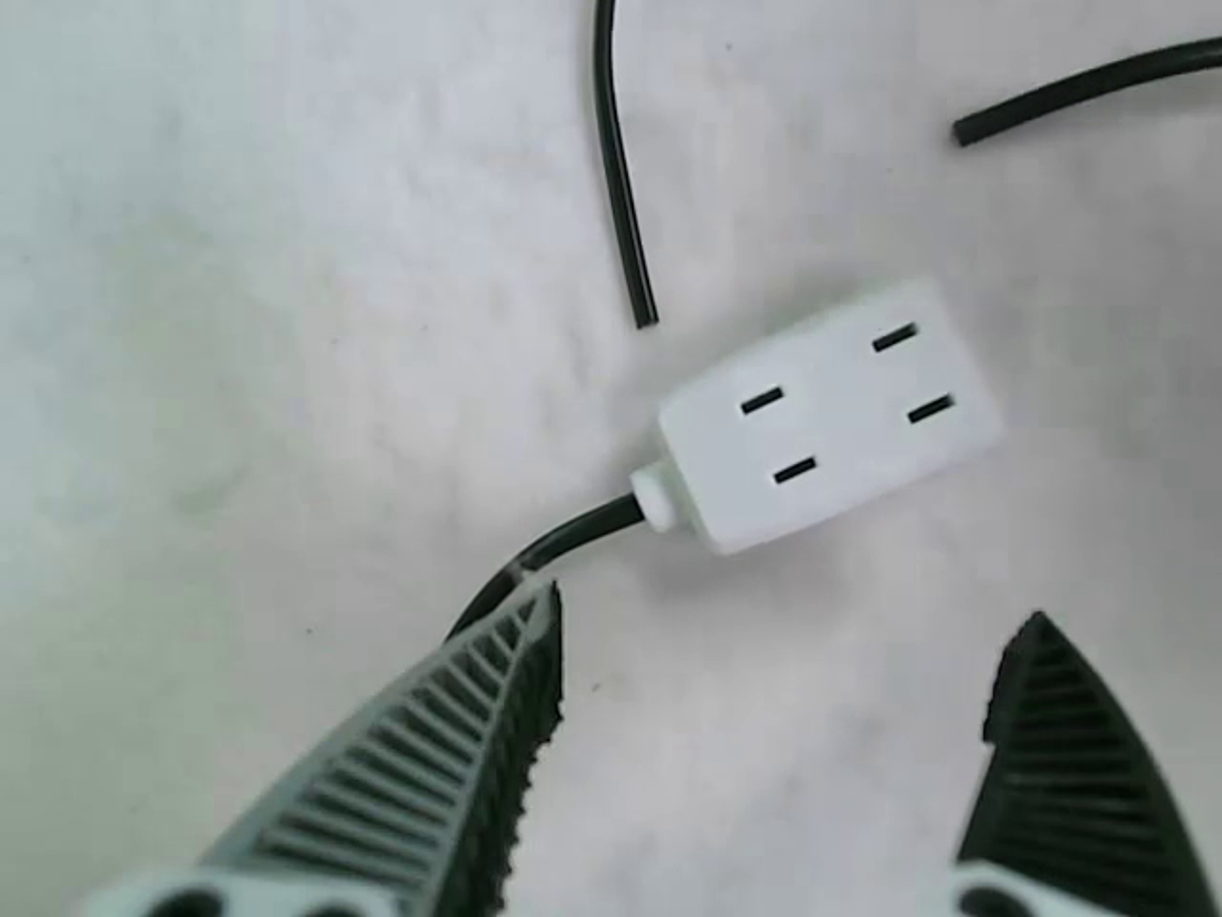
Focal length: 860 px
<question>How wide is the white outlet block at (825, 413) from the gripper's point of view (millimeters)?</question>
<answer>Maybe 28 millimeters.</answer>
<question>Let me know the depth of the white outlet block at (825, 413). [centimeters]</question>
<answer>Close to 12.9 centimeters.</answer>
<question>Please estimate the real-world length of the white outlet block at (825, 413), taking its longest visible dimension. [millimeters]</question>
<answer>around 55 millimeters</answer>
